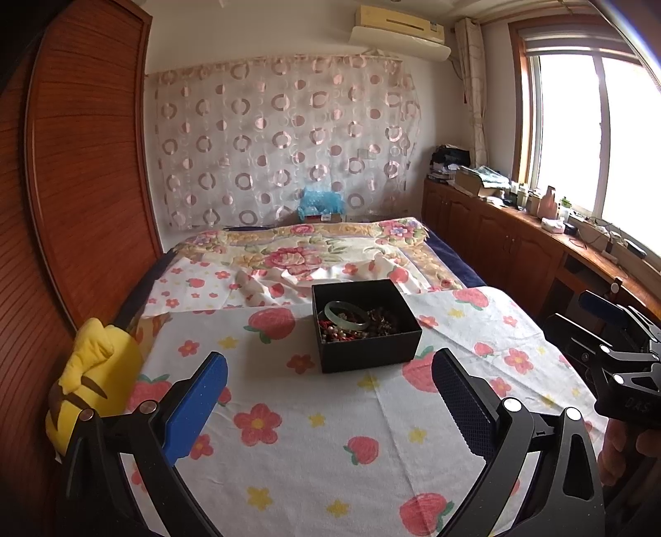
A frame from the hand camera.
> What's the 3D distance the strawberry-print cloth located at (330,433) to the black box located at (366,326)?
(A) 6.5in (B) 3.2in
A
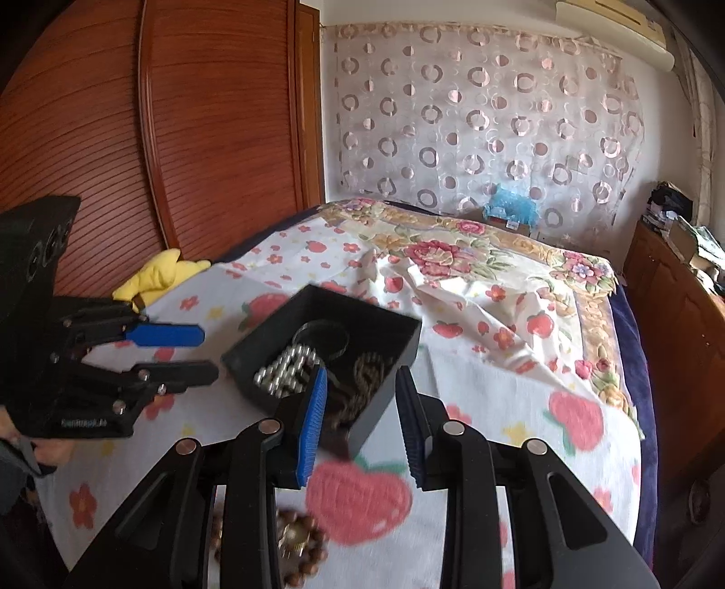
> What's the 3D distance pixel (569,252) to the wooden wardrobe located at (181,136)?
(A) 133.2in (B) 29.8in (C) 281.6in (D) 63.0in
D
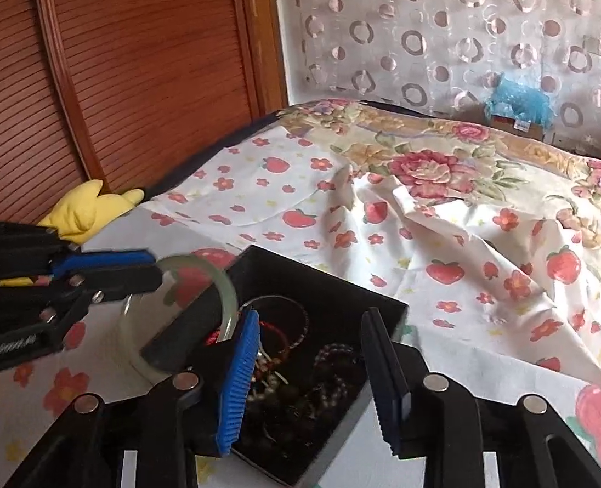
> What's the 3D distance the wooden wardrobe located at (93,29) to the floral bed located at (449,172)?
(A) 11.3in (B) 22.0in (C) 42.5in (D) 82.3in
C
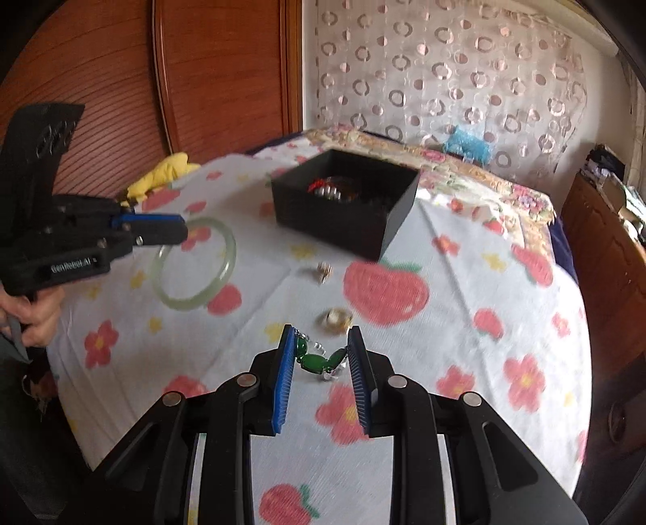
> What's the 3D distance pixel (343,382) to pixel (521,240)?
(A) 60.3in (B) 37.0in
B
